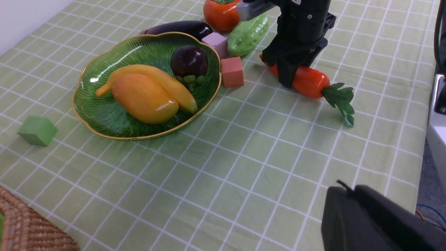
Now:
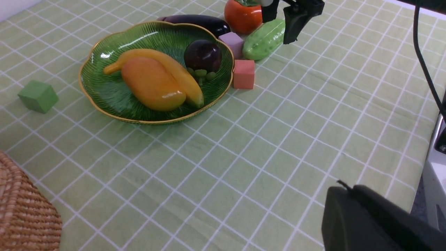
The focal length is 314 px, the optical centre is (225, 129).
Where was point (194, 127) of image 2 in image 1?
[192, 133]
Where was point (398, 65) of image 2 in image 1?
[386, 34]
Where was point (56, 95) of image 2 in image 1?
[54, 127]
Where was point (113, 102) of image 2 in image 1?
[109, 123]
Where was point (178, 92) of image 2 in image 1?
[170, 102]
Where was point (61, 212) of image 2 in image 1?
[77, 239]
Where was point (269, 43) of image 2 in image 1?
[253, 36]
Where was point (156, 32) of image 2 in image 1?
[141, 46]
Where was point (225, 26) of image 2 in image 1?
[206, 28]
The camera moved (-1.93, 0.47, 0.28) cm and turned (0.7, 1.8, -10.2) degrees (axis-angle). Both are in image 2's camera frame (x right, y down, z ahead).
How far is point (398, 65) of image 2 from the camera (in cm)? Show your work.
Same point in image 1: (386, 34)
Lens distortion: small
Without the rotation = (386, 34) rotated by (-0.7, -1.8, 10.2) degrees = (387, 68)
Parallax in x = 387 - 398 = -11 px
Pixels from centre = 387 - 225 = 162 px
Depth = (focal length × move right - pixels from centre × move ahead) / parallax = (314 × (-1.93) - 162 × 0.28) / (-11) = (-606.02 - 45.36) / (-11) = -651.38 / (-11) = 59.2 cm
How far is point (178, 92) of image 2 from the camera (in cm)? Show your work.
Same point in image 1: (170, 102)
Lens distortion: small
Without the rotation = (170, 102) rotated by (-0.7, -1.8, 10.2) degrees = (165, 95)
Parallax in x = 165 - 178 = -13 px
Pixels from centre = 165 - 225 = -60 px
Depth = (focal length × move right - pixels from centre × move ahead) / parallax = (314 × (-1.93) - (-60) × 0.28) / (-13) = (-606.02 - (-16.8)) / (-13) = -589.22 / (-13) = 45.3 cm
